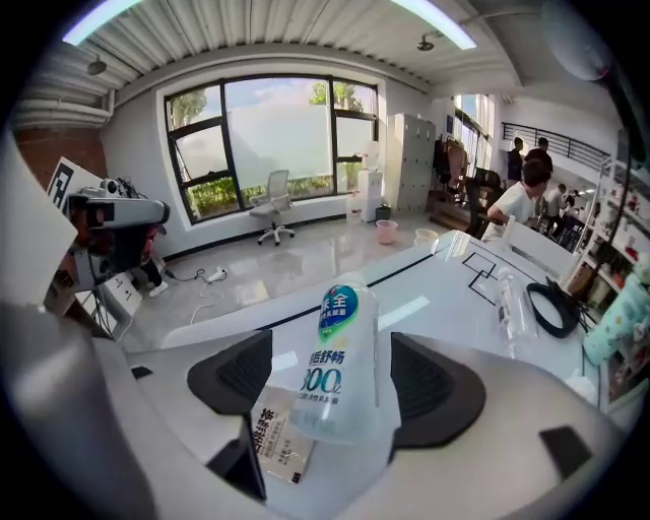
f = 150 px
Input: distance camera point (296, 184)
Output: 250.2 cm
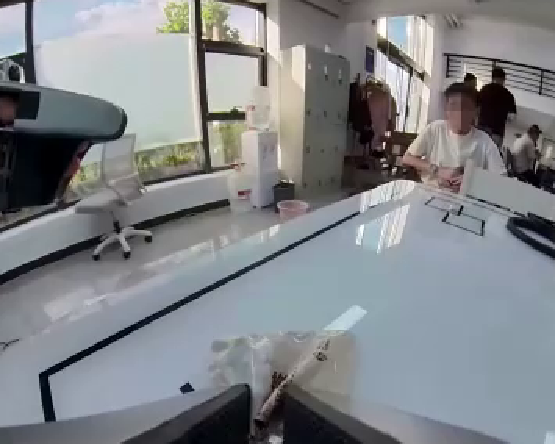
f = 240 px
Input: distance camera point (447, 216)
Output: 37.1 cm
